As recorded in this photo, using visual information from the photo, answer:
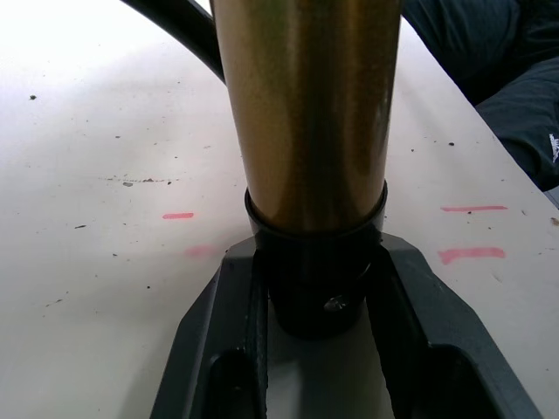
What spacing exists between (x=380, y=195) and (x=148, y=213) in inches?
3.59

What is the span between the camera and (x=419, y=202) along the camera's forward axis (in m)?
0.128

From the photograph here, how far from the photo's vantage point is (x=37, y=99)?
0.618 ft

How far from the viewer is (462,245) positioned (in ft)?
0.369

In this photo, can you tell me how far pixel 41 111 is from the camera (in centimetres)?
18.0

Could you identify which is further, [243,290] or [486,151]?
[486,151]

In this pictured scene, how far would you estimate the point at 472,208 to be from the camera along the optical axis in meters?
0.124

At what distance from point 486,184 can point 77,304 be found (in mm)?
150

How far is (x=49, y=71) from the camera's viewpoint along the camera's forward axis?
0.678ft

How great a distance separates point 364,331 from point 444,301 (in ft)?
0.108

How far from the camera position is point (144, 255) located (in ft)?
0.374

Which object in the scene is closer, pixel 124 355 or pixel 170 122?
pixel 124 355

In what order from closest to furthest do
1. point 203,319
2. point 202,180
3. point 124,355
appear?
point 203,319 → point 124,355 → point 202,180

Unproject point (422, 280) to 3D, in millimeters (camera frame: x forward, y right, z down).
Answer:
(68, 28, 14)

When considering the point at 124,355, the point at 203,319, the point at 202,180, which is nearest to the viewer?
the point at 203,319

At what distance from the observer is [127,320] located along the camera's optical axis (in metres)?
0.097

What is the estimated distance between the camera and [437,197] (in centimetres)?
13.0

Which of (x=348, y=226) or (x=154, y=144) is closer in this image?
(x=348, y=226)

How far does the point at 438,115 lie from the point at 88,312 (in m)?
0.172

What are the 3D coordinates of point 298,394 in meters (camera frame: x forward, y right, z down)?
(0.083, 0.004, 0.045)

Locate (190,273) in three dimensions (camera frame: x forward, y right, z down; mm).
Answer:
(108, -28, 20)

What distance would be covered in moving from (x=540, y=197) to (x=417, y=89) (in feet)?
0.304
